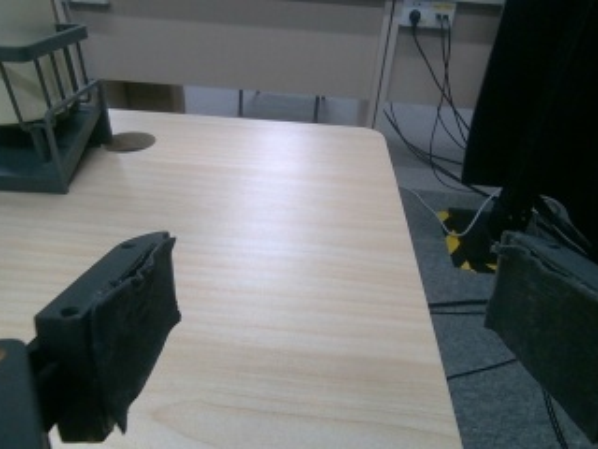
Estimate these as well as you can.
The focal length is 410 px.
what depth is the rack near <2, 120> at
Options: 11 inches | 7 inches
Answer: 11 inches
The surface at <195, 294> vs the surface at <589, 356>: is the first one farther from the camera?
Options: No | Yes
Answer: Yes
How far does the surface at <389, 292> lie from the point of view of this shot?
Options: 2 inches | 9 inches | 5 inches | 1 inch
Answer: 9 inches
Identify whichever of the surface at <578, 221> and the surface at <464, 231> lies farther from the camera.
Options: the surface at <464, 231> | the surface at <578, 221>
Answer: the surface at <464, 231>
